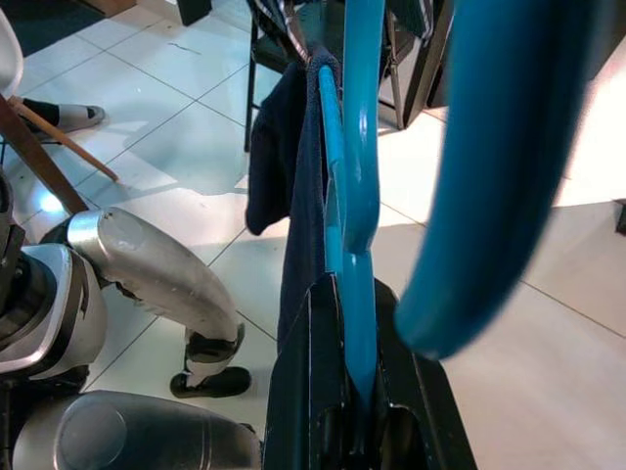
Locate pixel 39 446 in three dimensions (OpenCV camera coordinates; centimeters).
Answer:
(-20.5, 16.4, 30.1)

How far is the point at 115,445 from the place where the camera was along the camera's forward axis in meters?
0.320

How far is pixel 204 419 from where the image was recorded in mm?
390

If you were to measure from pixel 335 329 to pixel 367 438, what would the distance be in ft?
0.062

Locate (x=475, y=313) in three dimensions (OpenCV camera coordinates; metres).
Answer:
(0.027, 0.014, 0.065)

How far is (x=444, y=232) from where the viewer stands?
6.1 centimetres

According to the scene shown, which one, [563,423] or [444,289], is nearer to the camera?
[444,289]

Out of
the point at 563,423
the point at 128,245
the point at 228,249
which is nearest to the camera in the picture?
the point at 128,245

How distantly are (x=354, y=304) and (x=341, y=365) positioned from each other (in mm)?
11

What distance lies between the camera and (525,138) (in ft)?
0.171

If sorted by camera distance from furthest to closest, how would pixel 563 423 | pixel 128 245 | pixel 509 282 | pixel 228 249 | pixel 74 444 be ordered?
pixel 228 249 → pixel 563 423 → pixel 128 245 → pixel 74 444 → pixel 509 282

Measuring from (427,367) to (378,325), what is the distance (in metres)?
0.011

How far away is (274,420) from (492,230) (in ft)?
0.150

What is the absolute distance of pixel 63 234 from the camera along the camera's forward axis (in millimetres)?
431

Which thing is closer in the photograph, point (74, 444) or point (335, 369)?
point (335, 369)

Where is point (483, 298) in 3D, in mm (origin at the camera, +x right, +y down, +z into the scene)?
(28, 11, 62)

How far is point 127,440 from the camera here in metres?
0.327

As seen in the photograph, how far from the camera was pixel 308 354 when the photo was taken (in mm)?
71

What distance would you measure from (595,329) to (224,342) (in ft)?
2.898

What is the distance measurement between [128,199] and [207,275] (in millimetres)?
835

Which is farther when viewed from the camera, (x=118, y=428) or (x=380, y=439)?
(x=118, y=428)

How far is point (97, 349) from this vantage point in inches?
15.04

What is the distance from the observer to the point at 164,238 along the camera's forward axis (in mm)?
497
